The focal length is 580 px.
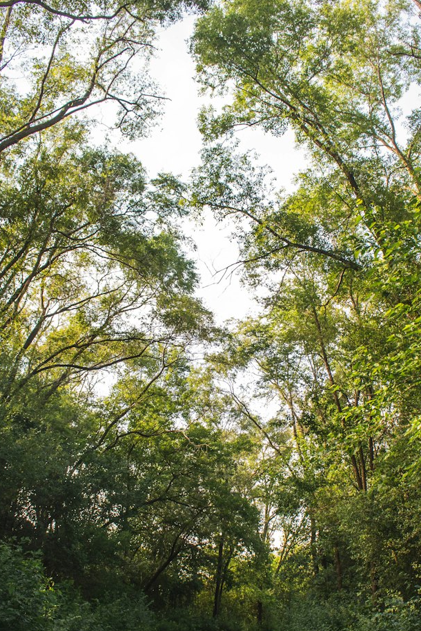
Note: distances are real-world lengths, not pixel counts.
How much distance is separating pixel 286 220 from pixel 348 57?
4.70 m

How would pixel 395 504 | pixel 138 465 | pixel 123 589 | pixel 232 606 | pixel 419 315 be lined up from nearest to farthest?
pixel 419 315
pixel 395 504
pixel 123 589
pixel 138 465
pixel 232 606

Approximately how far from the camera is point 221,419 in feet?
92.4

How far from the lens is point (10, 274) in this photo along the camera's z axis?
18611mm

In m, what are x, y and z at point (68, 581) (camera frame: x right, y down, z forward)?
(-3.51, 6.60, 13.90)

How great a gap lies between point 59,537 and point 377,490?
9.68 metres

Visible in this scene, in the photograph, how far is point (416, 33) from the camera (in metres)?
15.2

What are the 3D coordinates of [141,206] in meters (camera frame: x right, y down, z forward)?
(-2.09, -3.27, 18.54)

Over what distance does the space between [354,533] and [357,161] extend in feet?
31.9

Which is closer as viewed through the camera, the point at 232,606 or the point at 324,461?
the point at 324,461

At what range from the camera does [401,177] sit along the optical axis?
15.9m

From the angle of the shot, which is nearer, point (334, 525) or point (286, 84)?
point (286, 84)

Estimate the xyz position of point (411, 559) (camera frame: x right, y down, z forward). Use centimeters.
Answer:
(542, 658, 1481)

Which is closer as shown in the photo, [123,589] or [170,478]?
[123,589]

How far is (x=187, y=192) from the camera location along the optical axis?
15.5 meters

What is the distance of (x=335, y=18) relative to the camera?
1450 centimetres

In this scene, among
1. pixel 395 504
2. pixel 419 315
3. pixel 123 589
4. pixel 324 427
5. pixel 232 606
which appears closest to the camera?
pixel 419 315

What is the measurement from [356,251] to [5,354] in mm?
9432

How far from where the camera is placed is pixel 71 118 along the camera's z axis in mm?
18275

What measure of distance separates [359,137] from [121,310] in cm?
1095

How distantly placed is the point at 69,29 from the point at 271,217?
732 centimetres

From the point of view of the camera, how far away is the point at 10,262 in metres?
17.5

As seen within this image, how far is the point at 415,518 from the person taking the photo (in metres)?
11.2
